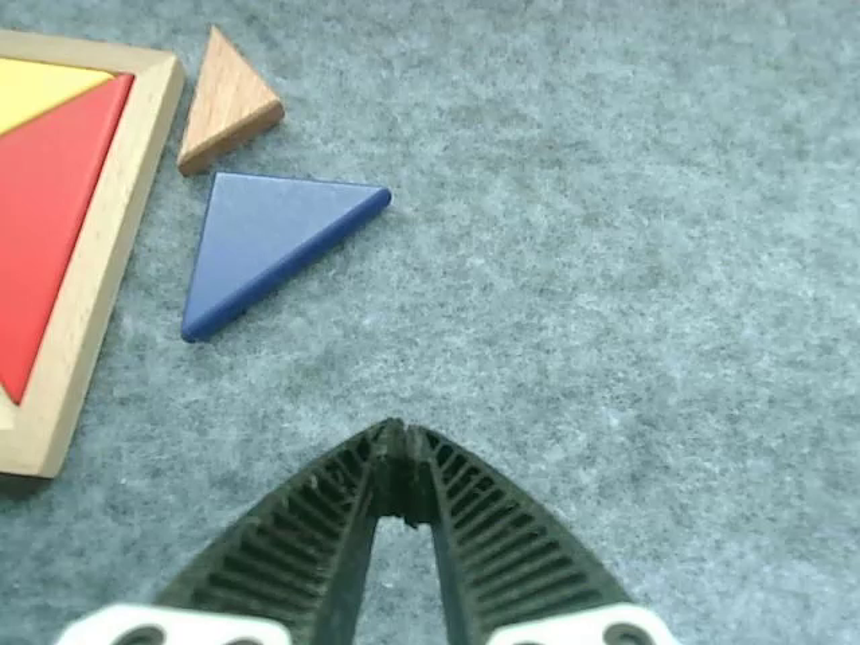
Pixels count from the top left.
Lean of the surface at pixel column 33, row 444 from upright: 89°
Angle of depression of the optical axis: 71°
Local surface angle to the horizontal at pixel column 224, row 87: 1°
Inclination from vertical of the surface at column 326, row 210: 88°
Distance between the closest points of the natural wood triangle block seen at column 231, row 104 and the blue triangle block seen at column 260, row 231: 0.009 meters
